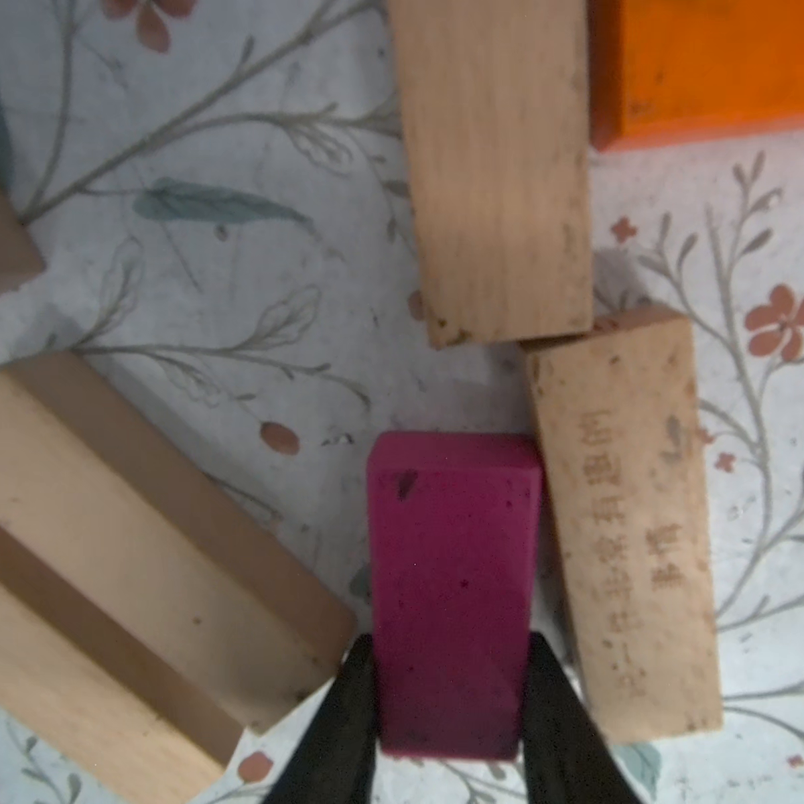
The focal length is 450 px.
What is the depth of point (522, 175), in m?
0.06
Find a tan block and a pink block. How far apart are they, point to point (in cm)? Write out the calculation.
Tan block: at (625, 522), depth ≈ 7.4 cm
Pink block: at (455, 556), depth ≈ 7.4 cm
Gap across the image ≈ 2.8 cm
Depth gap = 7.4 - 7.4 = 0.0 cm
Distance = √(gap across the image² + depth gap²) = √(2.8² + 0.0²) = 2.8 cm
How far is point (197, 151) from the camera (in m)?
0.07
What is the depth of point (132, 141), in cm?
7.3
